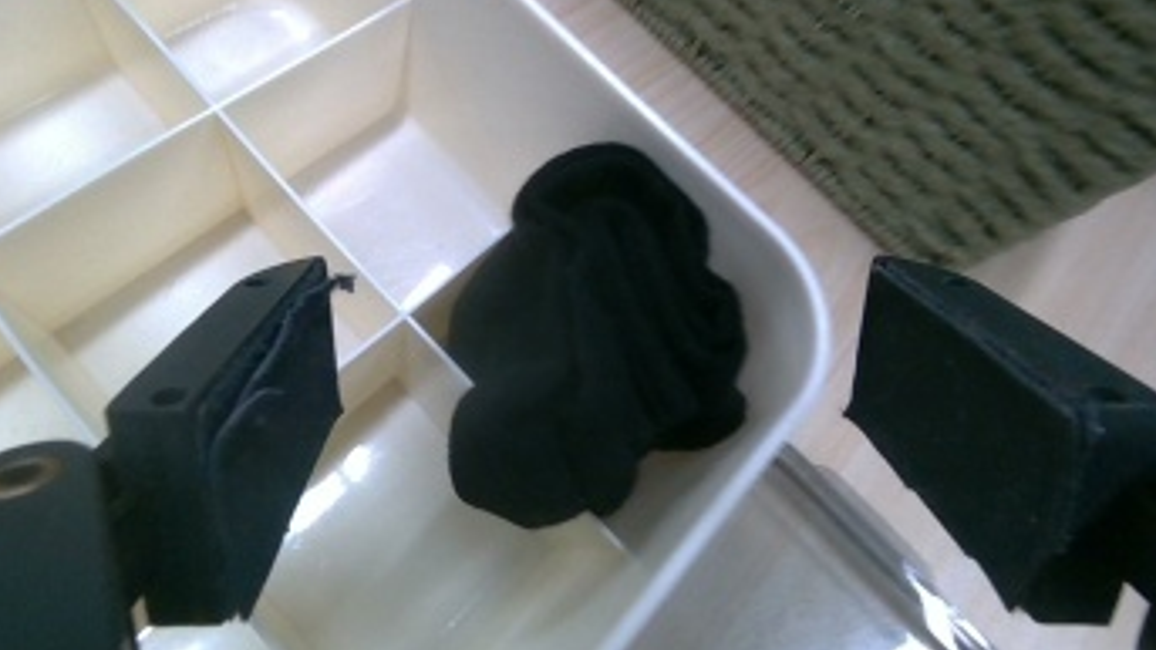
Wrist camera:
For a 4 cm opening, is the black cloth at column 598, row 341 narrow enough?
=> No
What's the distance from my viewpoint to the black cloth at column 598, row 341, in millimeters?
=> I'd estimate 133 mm.
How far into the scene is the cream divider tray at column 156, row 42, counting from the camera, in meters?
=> About 0.166 m from the camera.
